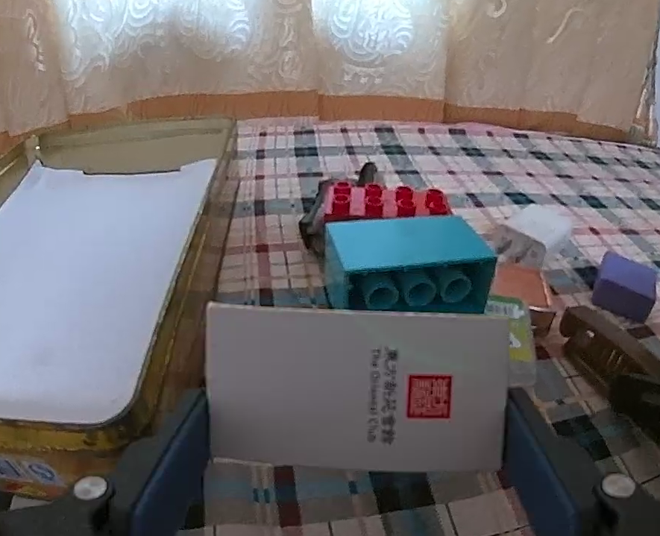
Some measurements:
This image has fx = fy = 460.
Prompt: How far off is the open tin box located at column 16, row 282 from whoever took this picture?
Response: The camera is 230mm from the open tin box located at column 16, row 282.

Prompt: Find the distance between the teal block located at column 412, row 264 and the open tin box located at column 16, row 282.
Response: 231mm or so.

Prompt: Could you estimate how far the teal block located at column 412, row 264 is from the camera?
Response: Roughly 168mm.

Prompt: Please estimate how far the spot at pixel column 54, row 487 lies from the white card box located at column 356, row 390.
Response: The distance is about 115mm.

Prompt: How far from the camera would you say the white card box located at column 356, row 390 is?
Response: Somewhere near 107mm.

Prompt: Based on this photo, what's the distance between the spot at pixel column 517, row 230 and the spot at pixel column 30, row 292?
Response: My estimate is 298mm.

